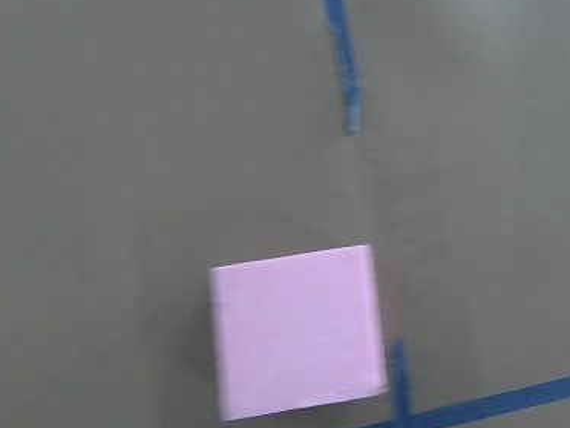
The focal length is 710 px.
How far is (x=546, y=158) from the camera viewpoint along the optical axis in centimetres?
35.3

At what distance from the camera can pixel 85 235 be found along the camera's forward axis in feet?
1.135

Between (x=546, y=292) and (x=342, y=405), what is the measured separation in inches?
4.52

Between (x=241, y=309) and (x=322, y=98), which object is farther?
(x=322, y=98)

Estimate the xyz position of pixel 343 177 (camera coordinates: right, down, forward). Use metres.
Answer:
(0.029, -0.018, 0.351)

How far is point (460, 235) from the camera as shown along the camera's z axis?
13.74 inches

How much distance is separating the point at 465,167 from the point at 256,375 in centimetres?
15.0

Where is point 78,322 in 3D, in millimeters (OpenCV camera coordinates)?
(-94, 50, 342)

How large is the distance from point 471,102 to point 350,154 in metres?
0.069

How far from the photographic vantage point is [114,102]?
1.160 ft

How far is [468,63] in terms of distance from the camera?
0.359 m

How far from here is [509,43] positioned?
0.360 m

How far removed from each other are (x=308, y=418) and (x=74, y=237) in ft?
0.455

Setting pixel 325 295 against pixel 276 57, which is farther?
pixel 276 57

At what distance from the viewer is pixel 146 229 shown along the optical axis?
1.138 ft

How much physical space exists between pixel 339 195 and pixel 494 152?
0.270 ft

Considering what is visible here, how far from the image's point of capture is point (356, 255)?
288 mm

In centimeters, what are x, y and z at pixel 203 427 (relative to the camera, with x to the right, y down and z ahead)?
(-3.7, 9.8, 33.7)

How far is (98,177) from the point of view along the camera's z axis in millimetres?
349

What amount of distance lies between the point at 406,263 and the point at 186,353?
0.113 m

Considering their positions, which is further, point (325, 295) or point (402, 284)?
point (402, 284)
